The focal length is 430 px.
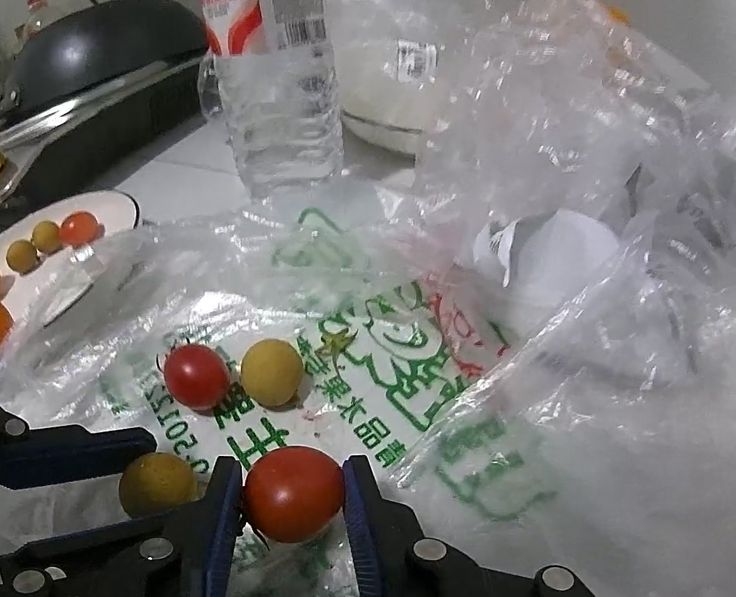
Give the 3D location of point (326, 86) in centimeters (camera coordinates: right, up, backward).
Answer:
(-1.9, 12.2, -22.4)

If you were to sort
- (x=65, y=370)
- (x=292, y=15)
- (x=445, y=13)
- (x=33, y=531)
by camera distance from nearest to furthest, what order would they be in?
(x=33, y=531), (x=65, y=370), (x=292, y=15), (x=445, y=13)

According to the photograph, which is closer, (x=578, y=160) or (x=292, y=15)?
(x=578, y=160)

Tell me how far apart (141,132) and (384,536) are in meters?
0.469

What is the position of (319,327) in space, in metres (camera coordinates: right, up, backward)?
(-0.022, -0.013, -0.194)

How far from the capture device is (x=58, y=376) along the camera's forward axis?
151 millimetres

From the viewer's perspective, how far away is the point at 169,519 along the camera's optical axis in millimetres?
77

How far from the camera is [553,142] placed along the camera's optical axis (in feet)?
0.480

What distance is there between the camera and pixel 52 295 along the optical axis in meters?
0.149

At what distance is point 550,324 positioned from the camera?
13.5 cm

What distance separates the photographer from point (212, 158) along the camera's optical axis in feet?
1.183

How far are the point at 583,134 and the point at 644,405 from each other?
99 mm

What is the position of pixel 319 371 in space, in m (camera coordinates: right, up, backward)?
(-0.020, -0.030, -0.175)

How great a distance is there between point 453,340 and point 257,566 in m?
0.111

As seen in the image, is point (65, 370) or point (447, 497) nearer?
point (447, 497)

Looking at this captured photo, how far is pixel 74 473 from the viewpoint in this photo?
104 mm

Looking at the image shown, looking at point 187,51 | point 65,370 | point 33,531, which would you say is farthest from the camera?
point 187,51

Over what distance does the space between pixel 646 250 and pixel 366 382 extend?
120mm

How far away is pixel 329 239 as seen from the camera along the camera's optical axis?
203mm

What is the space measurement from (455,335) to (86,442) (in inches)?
5.48

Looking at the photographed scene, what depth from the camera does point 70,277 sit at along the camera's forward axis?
15.3cm

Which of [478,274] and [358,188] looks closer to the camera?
[478,274]

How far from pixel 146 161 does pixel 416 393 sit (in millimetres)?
370
